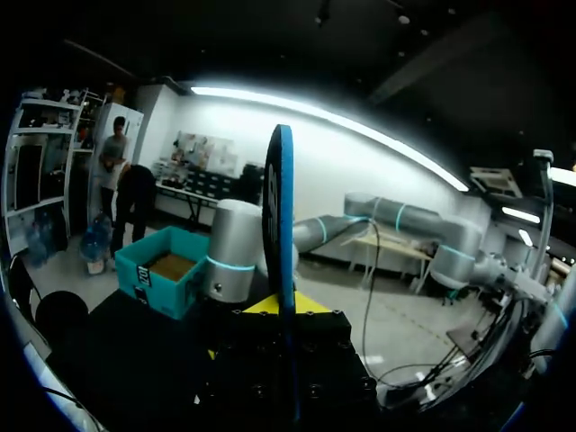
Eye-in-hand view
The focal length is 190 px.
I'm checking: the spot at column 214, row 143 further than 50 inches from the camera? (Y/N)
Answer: Y.
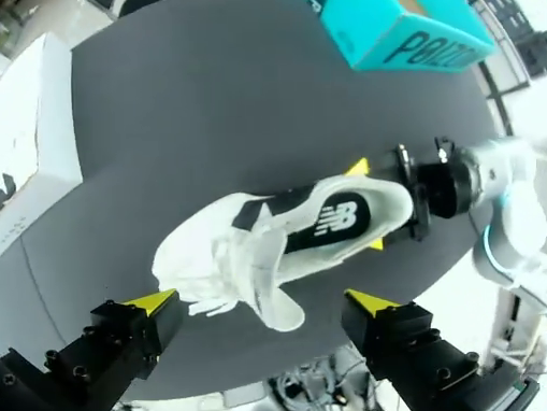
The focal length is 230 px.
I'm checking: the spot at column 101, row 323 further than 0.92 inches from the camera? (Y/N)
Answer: Y.
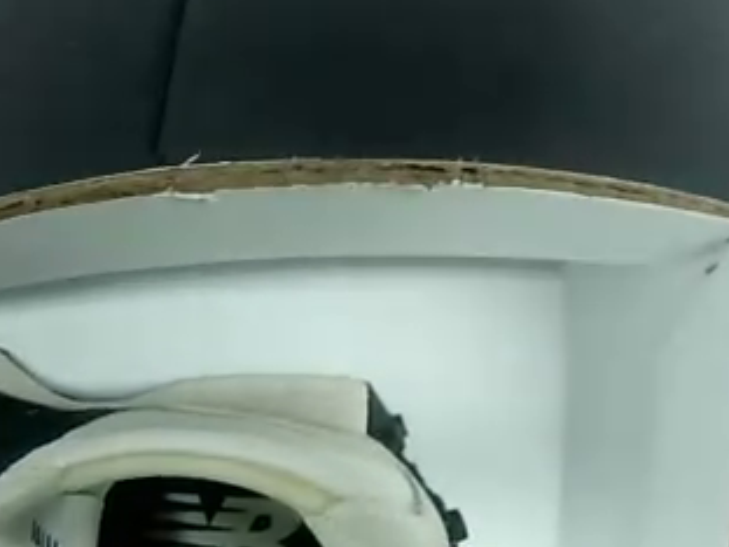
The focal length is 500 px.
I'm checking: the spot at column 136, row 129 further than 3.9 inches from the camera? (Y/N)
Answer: Y.
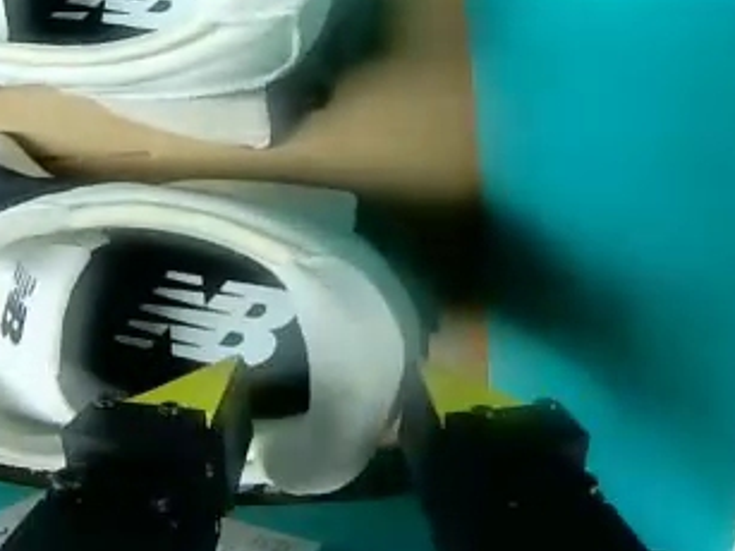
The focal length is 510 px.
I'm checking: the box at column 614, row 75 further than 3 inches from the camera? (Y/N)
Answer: Y.
